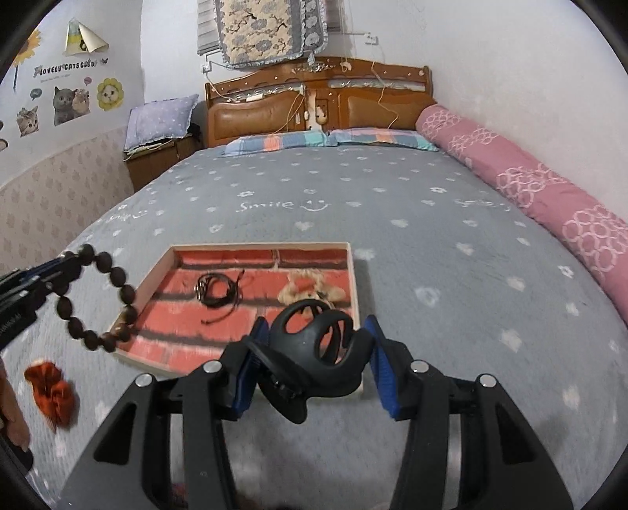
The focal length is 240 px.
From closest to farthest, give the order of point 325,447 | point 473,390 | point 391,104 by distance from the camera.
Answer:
1. point 473,390
2. point 325,447
3. point 391,104

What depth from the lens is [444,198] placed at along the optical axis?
0.604 metres

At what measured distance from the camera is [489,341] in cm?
23.3

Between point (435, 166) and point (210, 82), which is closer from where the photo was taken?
point (435, 166)

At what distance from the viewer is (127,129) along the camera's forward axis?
4.509 ft

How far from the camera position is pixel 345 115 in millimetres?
1505

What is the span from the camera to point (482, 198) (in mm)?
607

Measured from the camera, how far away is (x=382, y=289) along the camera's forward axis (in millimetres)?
334

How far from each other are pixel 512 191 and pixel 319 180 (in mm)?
669

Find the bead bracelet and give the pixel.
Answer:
[98,298]

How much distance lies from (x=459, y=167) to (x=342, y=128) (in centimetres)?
93.1

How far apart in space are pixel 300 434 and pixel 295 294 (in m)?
0.180

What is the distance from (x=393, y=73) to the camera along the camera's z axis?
4.508ft

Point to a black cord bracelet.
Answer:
(218,288)

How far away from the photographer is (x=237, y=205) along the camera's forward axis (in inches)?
24.80

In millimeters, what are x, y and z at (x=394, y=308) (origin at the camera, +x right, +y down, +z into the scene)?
(104, 68, 302)

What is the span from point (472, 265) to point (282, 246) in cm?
32.9

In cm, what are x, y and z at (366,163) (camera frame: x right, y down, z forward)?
(21.0, -38.5, 92.8)

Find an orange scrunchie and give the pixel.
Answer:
[49,388]

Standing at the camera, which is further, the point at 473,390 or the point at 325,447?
the point at 325,447
